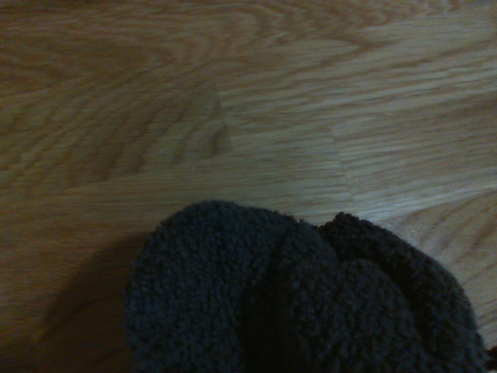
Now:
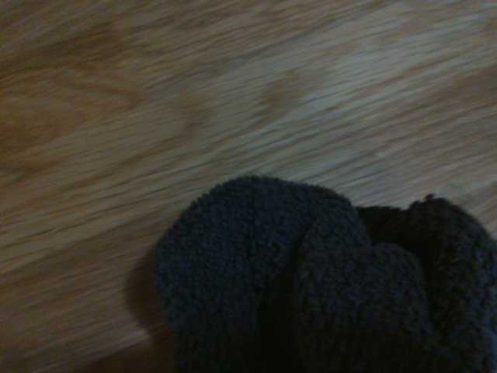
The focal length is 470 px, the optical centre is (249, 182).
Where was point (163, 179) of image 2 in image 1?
[462, 73]
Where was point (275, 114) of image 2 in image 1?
out of view
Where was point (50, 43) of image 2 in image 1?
out of view
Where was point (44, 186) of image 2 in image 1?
[362, 63]
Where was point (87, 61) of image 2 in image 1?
out of view
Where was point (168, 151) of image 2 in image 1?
[465, 51]
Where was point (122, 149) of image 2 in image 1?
[426, 42]
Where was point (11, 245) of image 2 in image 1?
[335, 108]
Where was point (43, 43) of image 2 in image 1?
out of view
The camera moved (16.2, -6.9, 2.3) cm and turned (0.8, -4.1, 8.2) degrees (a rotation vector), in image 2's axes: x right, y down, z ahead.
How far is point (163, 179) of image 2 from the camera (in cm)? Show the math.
In image 1: (462, 73)
Lens distortion: small
With the camera's turn undone = (462, 73) rotated by (-0.8, 4.1, -8.2) degrees = (485, 44)
Shift in x = 485 − 163 = 322 px
Pixels from centre = 485 − 249 = 236 px
Depth = (focal length × move right − pixels from centre × move ahead) / shift = (470 × 16.2 − 236 × 2.3) / 322 = (7614 − 542.8) / 322 = 7071.2 / 322 = 22.0 cm
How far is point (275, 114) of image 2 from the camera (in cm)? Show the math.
In image 1: out of view, so can't triangulate
Depth by eye ≈ 23.2 cm
